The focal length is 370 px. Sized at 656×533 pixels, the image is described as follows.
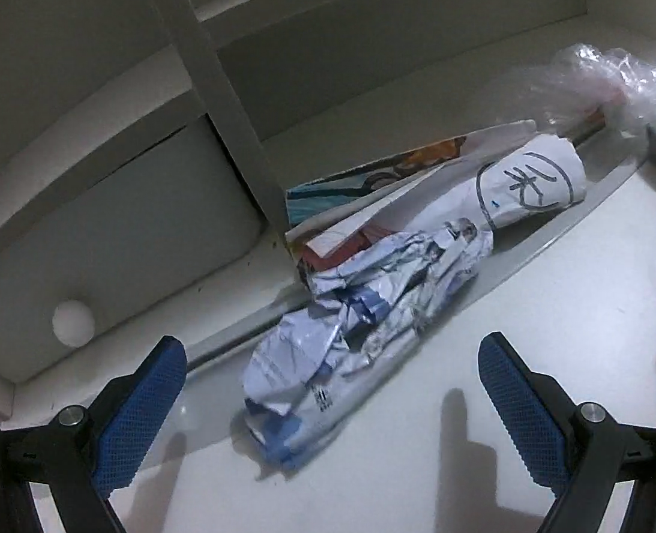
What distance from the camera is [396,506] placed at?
0.108 metres

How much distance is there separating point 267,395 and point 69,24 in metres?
0.269

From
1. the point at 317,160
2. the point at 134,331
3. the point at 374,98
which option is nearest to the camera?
the point at 134,331

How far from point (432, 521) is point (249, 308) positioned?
0.126 m

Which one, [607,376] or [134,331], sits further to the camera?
[134,331]

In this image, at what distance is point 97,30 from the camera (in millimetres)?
181

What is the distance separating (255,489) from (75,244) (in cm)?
13.6

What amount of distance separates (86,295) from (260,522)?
0.143 meters

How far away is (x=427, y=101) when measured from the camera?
0.258m

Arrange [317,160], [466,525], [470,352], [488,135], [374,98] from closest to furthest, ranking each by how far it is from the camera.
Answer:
[466,525]
[470,352]
[488,135]
[317,160]
[374,98]

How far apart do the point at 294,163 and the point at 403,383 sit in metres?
0.175

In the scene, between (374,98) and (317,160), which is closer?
(317,160)

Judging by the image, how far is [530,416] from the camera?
0.250 feet

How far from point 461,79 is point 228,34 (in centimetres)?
23.0

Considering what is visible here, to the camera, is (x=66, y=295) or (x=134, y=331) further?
(x=134, y=331)

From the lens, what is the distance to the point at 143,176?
0.142 metres

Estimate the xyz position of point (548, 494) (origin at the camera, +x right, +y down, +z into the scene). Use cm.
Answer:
(7.4, 8.0, 9.2)

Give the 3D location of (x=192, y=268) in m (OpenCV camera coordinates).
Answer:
(-0.073, 0.002, 0.189)

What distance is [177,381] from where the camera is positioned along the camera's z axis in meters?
0.109

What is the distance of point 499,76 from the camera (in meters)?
0.256

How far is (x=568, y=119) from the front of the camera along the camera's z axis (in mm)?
158

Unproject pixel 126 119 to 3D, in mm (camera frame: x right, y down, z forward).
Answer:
(-80, -56, 121)

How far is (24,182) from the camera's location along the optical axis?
5.33 inches
